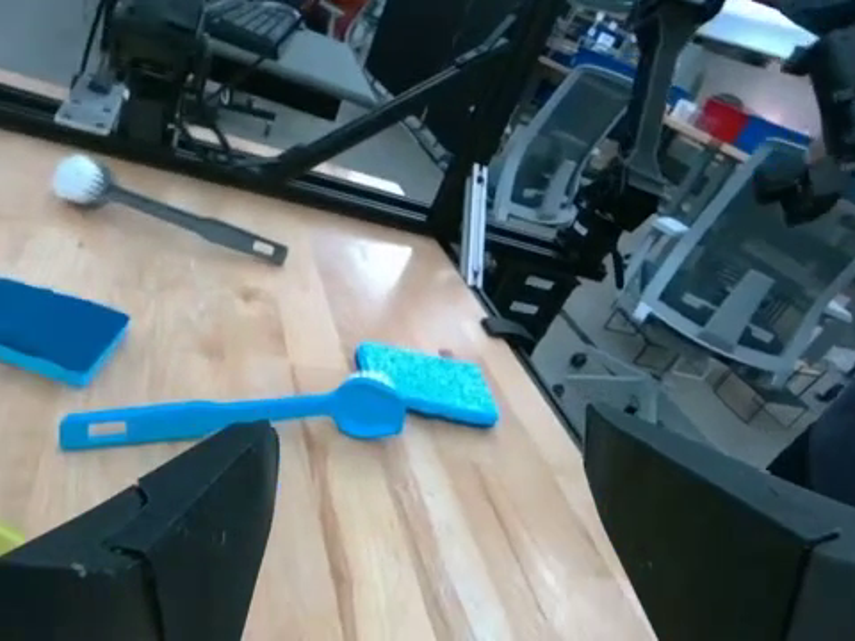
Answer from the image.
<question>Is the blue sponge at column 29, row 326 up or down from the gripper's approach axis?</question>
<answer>Go down.</answer>
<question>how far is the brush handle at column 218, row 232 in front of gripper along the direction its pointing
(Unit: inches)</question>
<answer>16.0 in or so.</answer>
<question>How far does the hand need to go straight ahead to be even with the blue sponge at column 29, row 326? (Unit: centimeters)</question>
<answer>About 21.2 cm along the axis.</answer>
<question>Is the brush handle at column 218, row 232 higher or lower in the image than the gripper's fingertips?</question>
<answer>In the image, the brush handle at column 218, row 232 appears higher than the gripper's fingertips.</answer>
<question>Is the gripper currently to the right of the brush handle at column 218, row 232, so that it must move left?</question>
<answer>yes</answer>
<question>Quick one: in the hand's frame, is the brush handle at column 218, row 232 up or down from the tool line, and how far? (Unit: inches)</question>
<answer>You'd move 1.6 in down.</answer>
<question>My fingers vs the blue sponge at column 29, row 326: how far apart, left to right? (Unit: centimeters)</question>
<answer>Something like 20.7 cm to the left.</answer>
